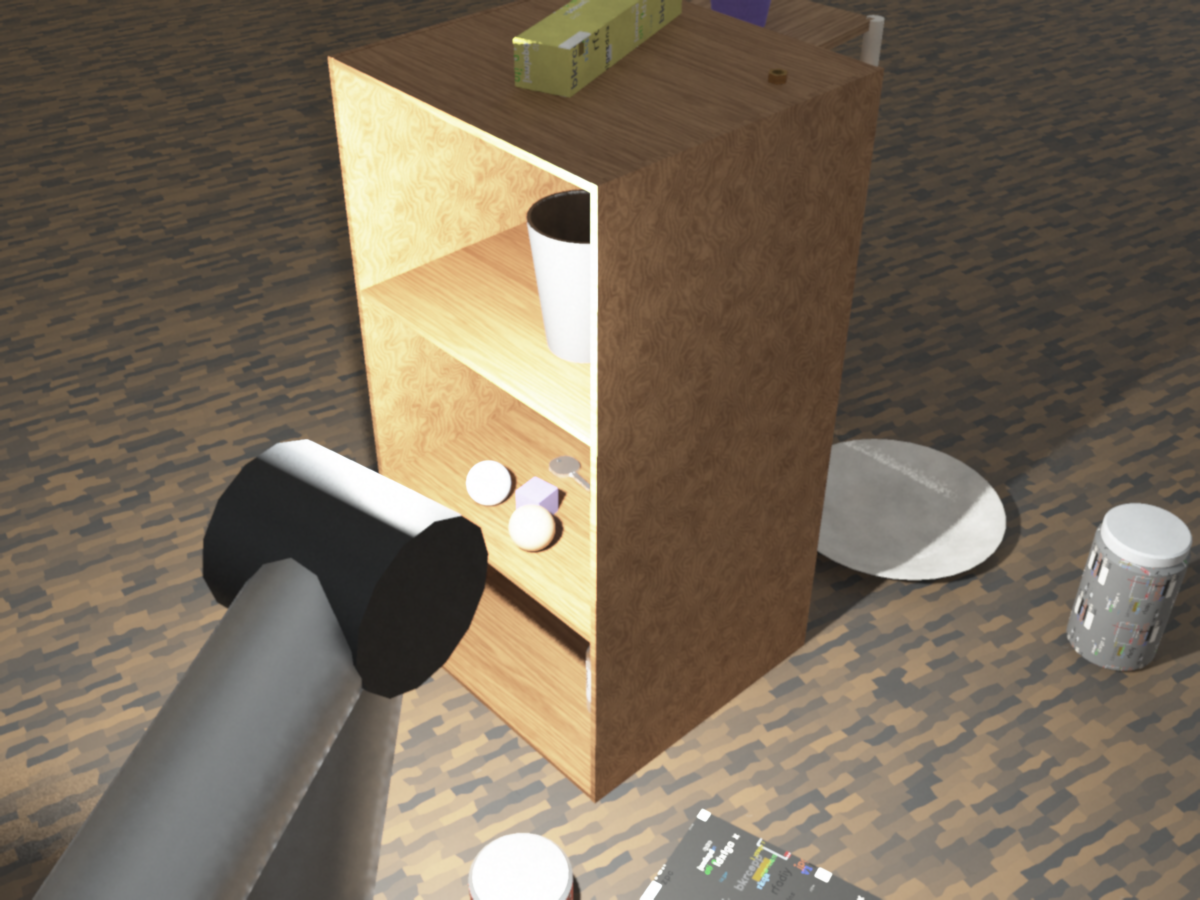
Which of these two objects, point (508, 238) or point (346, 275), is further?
point (346, 275)

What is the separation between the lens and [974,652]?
4.329 ft

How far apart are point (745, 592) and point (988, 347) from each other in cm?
74.9

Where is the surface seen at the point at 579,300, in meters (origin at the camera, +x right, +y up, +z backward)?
(-0.015, 0.110, -0.968)

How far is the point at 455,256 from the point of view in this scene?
3.746 ft

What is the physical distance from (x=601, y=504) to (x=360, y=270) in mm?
298

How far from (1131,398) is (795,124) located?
941 mm

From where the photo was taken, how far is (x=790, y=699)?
1269 mm

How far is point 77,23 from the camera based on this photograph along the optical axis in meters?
2.742

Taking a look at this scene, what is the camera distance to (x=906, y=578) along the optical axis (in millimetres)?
1370

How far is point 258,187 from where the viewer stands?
214.0 cm

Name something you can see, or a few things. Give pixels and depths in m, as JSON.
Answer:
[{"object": "nut", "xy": [777, 76], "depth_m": 0.936}, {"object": "ball", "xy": [488, 483], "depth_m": 1.156}]

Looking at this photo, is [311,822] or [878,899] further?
[878,899]

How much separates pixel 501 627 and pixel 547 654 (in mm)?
61

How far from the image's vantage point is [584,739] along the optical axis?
122.1 cm

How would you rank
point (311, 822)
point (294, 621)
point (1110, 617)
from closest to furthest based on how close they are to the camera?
point (294, 621) < point (311, 822) < point (1110, 617)

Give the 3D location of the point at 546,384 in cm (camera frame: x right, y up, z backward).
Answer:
(-4.0, 4.9, -98.6)

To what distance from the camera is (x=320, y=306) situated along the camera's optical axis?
1845 millimetres
